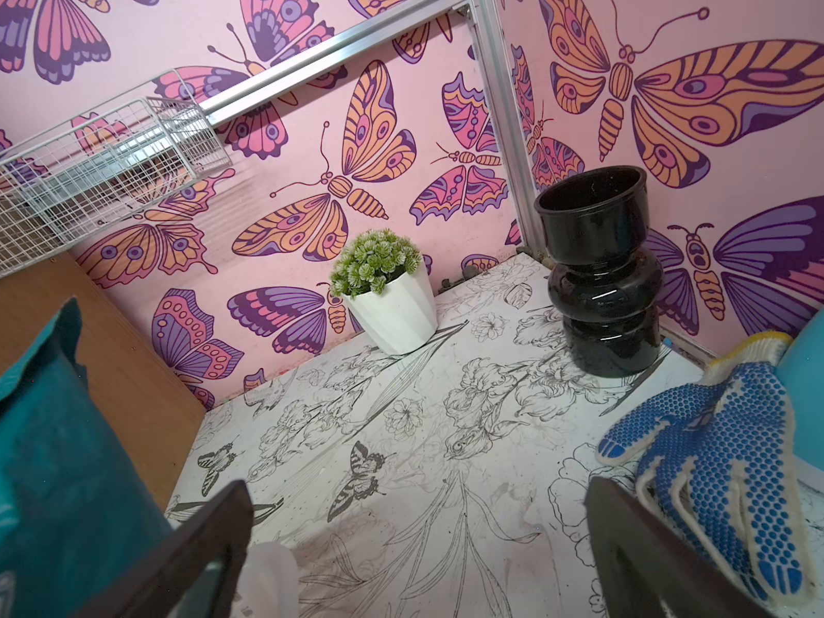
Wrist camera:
The blue-dotted glove, relative to the gripper: left side or right side?

right

Quick one: fingertip distance to the black pot at pixel 605,279 (cm)? Roughly is fine. Say it as you would aloud.

thirty centimetres

For this image, determine the depth of the blue-dotted glove. Answer in cm. Roughly is fine. Say it as you would aloud.

twenty-four centimetres

